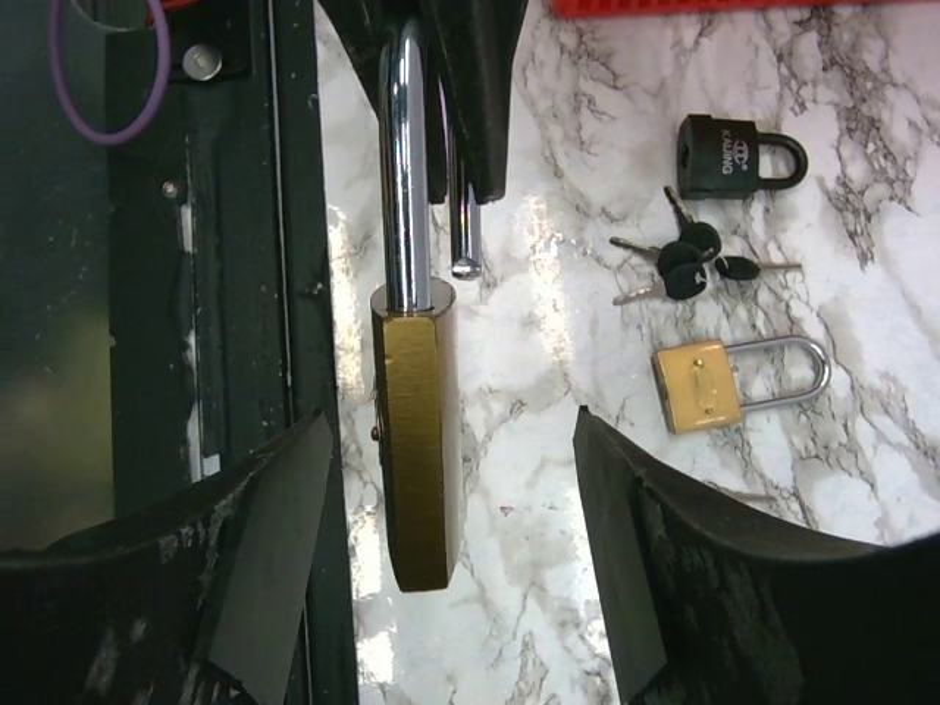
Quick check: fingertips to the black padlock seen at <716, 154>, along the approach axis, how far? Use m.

~0.272 m

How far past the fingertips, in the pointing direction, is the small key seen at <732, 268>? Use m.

~0.214 m

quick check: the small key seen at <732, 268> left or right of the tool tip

right

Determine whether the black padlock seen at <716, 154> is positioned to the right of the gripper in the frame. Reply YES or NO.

YES

